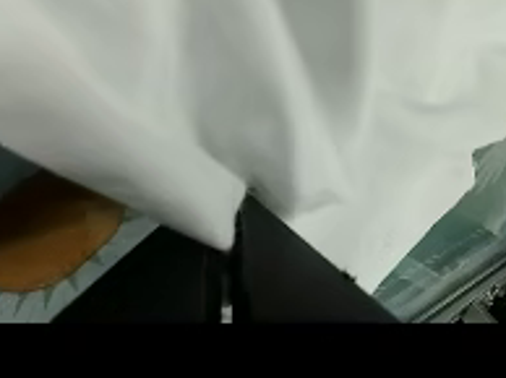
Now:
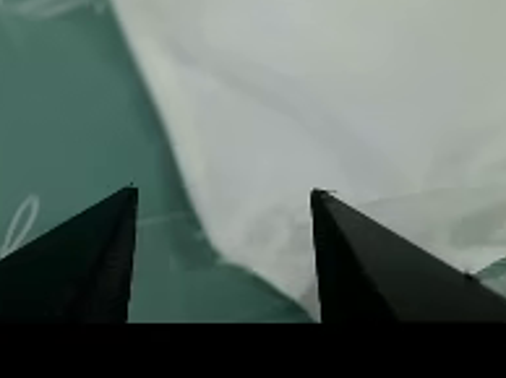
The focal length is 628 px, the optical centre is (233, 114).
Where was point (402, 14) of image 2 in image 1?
out of view
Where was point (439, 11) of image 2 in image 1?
out of view
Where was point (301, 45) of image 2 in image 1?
out of view
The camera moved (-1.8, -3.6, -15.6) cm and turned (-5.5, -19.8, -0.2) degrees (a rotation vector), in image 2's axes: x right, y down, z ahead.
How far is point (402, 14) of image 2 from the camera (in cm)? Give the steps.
Same point in image 1: out of view, so can't triangulate
Estimated depth ≈ 26.2 cm
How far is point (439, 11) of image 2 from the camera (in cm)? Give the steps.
Same point in image 1: out of view, so can't triangulate
Estimated depth ≈ 27.0 cm
